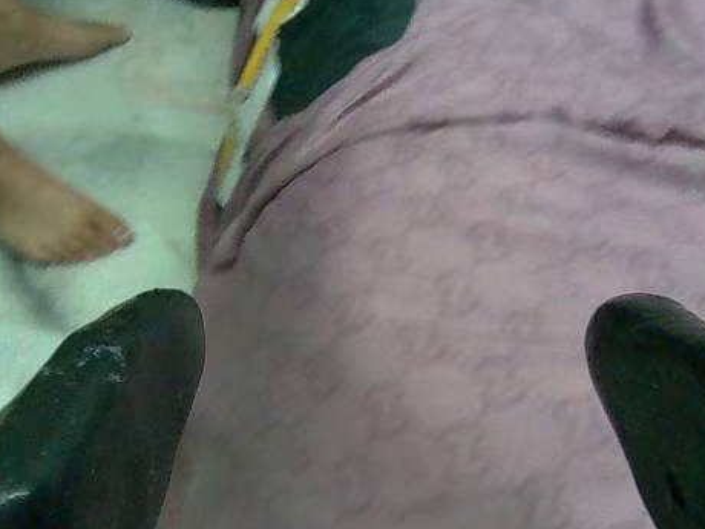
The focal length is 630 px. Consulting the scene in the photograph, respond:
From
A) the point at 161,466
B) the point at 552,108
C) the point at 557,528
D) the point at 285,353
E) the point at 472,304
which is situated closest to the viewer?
the point at 161,466

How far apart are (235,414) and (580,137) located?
168 millimetres

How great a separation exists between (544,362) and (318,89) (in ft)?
0.61

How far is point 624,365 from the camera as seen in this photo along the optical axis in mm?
89

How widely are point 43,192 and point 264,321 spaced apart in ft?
1.80

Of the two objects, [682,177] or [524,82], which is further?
[524,82]

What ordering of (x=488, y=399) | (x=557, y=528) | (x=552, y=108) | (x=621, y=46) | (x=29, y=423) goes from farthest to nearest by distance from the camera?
(x=621, y=46) → (x=552, y=108) → (x=488, y=399) → (x=557, y=528) → (x=29, y=423)

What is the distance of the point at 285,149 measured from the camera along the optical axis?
0.966 ft

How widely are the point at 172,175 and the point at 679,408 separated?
0.78 m

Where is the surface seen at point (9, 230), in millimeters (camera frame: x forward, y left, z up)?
(676, 368, 36)

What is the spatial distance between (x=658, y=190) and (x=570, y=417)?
103 mm

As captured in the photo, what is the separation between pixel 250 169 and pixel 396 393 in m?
0.20

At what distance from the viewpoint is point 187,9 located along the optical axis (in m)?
0.98

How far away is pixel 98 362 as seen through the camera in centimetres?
6.9

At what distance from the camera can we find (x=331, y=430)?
183mm

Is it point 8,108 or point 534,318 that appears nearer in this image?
point 534,318

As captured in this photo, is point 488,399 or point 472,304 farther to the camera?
point 472,304

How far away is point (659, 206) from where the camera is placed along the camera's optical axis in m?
0.22

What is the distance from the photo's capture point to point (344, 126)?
0.27 meters

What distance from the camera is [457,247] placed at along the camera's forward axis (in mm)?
206

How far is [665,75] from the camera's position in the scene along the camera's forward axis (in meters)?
0.28

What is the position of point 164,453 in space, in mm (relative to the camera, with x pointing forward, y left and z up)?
(86, 26, -26)

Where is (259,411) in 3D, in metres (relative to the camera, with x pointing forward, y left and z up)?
(0.215, 0.032, -0.051)
